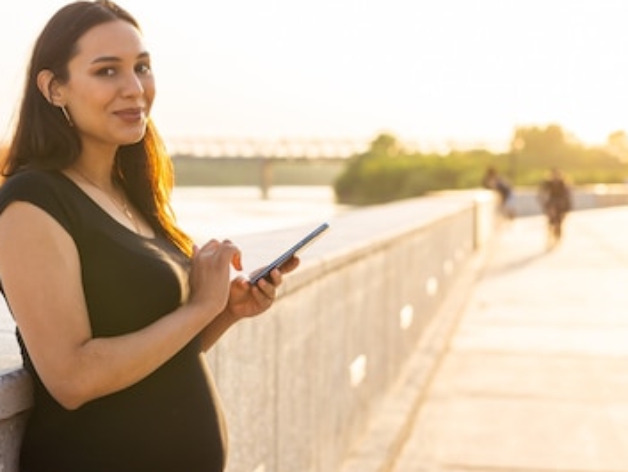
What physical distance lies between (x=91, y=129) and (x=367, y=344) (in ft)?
18.6

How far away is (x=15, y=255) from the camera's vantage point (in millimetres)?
2488

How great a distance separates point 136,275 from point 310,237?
591 mm

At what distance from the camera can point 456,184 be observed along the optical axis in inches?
2983

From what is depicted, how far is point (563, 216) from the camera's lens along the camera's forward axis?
3047 cm

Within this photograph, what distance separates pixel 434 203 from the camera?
20.8 metres

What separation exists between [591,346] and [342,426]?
20.6 feet

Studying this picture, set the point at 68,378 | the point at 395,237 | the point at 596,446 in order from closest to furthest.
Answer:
the point at 68,378
the point at 596,446
the point at 395,237

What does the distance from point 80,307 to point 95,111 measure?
57 cm

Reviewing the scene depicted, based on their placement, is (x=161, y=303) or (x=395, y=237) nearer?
(x=161, y=303)

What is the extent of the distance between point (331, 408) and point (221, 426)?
413 centimetres

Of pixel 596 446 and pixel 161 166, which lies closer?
pixel 161 166

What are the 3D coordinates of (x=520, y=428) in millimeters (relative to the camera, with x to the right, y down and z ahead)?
(1340, 1251, 8929)

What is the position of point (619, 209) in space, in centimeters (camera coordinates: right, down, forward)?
(1253, -109, 5656)

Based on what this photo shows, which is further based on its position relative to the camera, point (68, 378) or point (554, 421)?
point (554, 421)

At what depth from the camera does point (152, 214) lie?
322 cm

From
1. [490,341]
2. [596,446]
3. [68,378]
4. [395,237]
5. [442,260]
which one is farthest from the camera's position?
[442,260]

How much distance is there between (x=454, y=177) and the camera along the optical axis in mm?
76760

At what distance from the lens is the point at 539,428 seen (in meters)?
8.94

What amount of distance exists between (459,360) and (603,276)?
10407mm

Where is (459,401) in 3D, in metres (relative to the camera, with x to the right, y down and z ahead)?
(1.05, 1.20, 9.89)

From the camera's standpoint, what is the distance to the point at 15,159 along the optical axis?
9.48ft

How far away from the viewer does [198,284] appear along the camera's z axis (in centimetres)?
274
